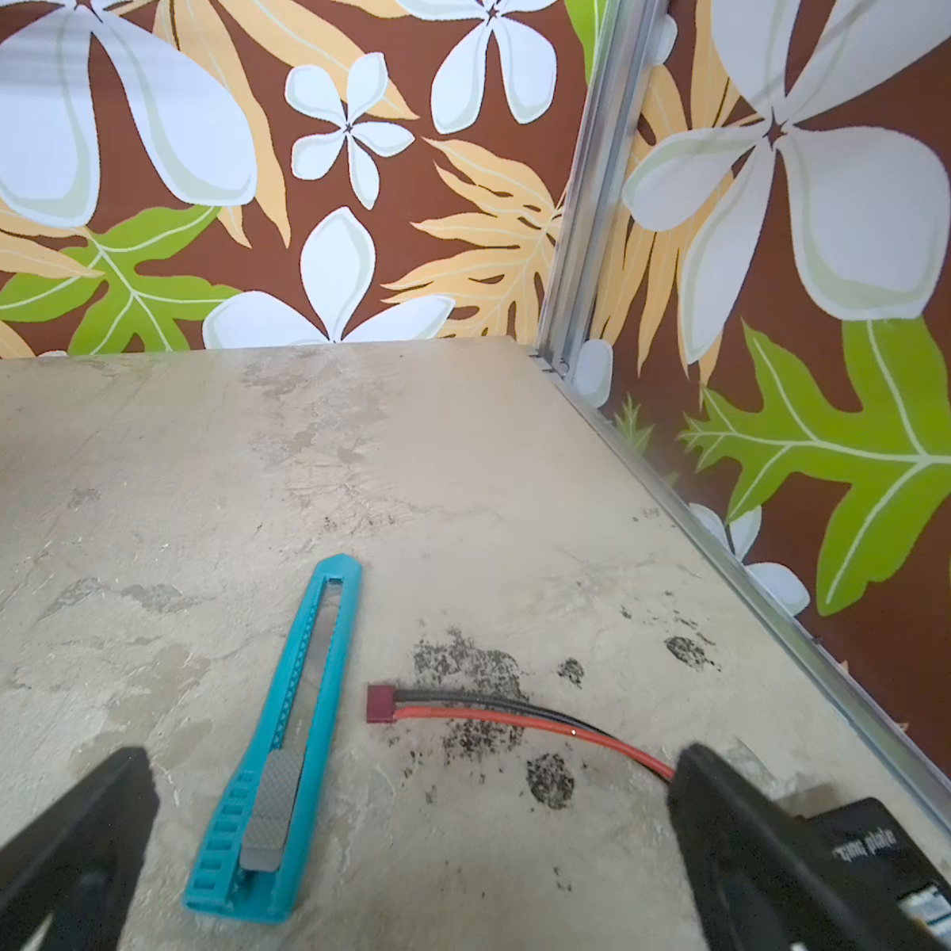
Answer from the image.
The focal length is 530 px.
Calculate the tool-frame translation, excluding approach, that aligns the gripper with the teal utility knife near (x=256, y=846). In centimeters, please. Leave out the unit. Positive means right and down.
[-4.9, 8.4]
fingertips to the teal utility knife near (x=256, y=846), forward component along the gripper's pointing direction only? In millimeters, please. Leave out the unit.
38
